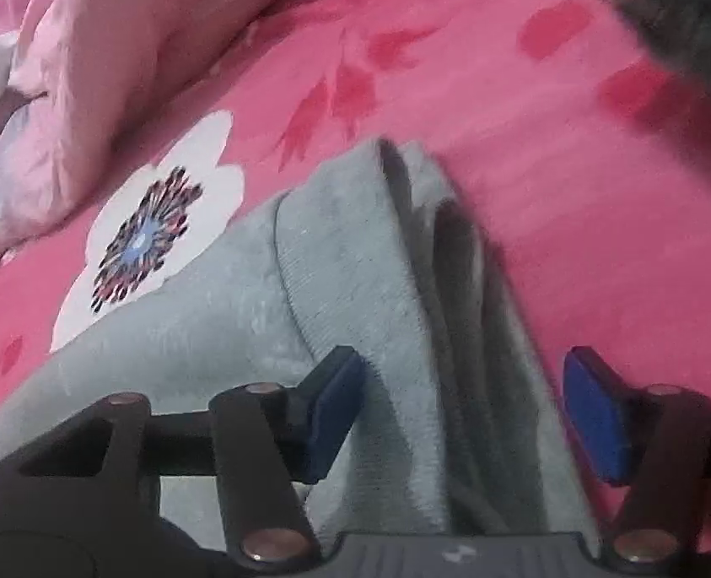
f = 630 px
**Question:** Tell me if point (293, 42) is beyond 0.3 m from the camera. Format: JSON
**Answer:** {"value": true}

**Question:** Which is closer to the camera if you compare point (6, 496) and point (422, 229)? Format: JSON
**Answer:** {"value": "point (6, 496)"}

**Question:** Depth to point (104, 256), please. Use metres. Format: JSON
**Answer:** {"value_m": 0.51}

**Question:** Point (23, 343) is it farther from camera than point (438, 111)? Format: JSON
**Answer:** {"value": true}

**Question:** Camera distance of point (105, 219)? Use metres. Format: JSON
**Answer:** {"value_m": 0.56}

